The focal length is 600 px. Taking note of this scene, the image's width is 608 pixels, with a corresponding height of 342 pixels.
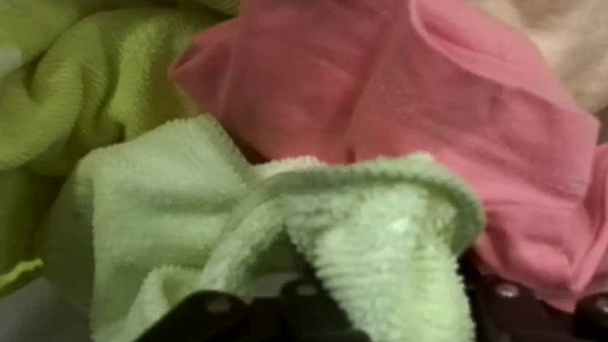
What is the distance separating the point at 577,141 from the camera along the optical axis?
0.425 feet

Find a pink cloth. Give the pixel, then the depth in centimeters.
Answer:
(416, 105), 13.3 centimeters

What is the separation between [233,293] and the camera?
129mm

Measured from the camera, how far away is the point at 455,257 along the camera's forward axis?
0.432 ft

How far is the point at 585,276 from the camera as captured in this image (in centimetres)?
13.5

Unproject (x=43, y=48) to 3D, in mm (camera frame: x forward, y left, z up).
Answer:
(187, 83, 39)

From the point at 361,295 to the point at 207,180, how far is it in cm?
5.3

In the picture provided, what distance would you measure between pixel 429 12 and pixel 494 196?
0.138ft

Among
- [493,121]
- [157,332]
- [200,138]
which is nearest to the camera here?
[157,332]

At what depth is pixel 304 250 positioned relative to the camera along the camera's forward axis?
12.8 centimetres

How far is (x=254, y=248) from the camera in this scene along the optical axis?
131mm

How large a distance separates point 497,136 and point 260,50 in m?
0.060

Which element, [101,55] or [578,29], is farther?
[101,55]

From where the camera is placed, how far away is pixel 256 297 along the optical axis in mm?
131

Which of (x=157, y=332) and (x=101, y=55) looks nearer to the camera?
(x=157, y=332)

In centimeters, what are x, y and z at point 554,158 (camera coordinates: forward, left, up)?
(13.0, -5.2, 0.3)

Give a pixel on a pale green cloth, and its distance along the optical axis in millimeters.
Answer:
[243, 232], 132 millimeters

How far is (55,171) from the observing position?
7.68 inches

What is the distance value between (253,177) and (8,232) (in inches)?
3.54
